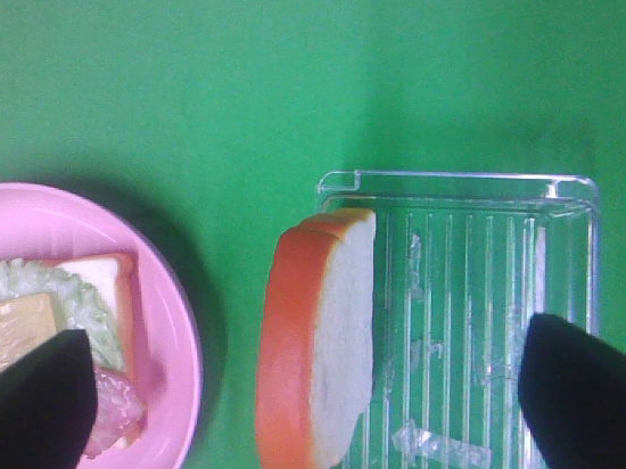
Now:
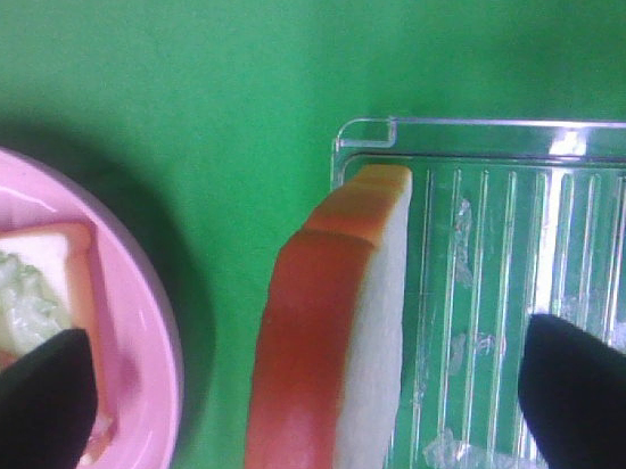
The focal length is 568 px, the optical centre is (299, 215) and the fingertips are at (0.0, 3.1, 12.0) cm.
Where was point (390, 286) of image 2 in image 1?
[356, 280]
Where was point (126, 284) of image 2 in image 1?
[160, 300]
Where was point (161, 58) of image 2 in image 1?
[191, 132]
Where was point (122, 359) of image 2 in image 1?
[152, 363]
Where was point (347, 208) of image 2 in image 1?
[322, 220]
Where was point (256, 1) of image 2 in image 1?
[261, 92]
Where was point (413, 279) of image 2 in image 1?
[380, 297]
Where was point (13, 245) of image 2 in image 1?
[75, 267]
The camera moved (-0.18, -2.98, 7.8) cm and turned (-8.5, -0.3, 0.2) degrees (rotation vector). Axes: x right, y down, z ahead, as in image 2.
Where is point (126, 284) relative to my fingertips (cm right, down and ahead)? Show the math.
Match in image 1: (160, 300)
Lens distortion: small
Without the rotation = (160, 300) rotated by (8.5, 0.3, -0.2) degrees = (165, 216)
Disparity in y = 216 - 284 = -68 px
Pixels from centre = 216 - 215 = 1 px
Depth = (focal length × move down - pixels from centre × move ahead) / disparity = (568 × (-2.98) - 1 × 7.8) / (-68) = (-1692.64 - 7.8) / (-68) = -1700.44 / (-68) = 25.0 cm
Right of the camera = (x - centre x) × depth / focal length = (126 - 299) × 25.0 / 568 = -7.6 cm
Down from the camera = (y - centre y) × depth / focal length = (284 - 215) × 25.0 / 568 = 3.0 cm
From the fingertips = (right, down, depth) - fingertips = (-7.6, 3.0, 25.0) - (0.0, 3.1, 12.0) = (-7.6, -0.1, 13.0) cm
Would the fingertips close on that exact spot? no
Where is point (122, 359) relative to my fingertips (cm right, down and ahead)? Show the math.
Match in image 1: (152, 363)
Lens distortion: small
Without the rotation = (152, 363) rotated by (8.5, 0.3, -0.2) degrees = (159, 276)
Disparity in y = 276 - 359 = -83 px
Pixels from centre = 276 - 215 = 61 px
Depth = (focal length × move down - pixels from centre × move ahead) / disparity = (568 × (-2.98) - 61 × 7.8) / (-83) = (-1692.64 - 475.8) / (-83) = -2168.44 / (-83) = 26.1 cm
Right of the camera = (x - centre x) × depth / focal length = (122 - 299) × 26.1 / 568 = -8.1 cm
Down from the camera = (y - centre y) × depth / focal length = (359 - 215) × 26.1 / 568 = 6.6 cm
From the fingertips = (right, down, depth) - fingertips = (-8.1, 6.6, 26.1) - (0.0, 3.1, 12.0) = (-8.1, 3.5, 14.1) cm
Would the fingertips close on that exact spot? no
